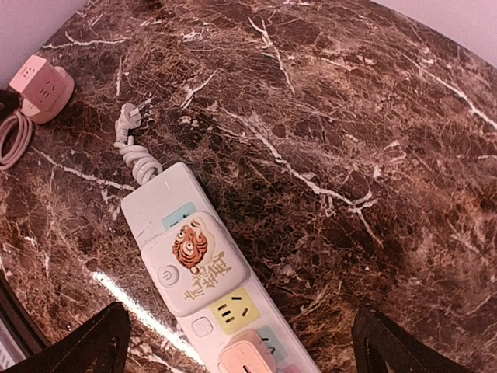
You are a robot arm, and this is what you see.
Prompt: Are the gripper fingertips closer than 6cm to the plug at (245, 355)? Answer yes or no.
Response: no

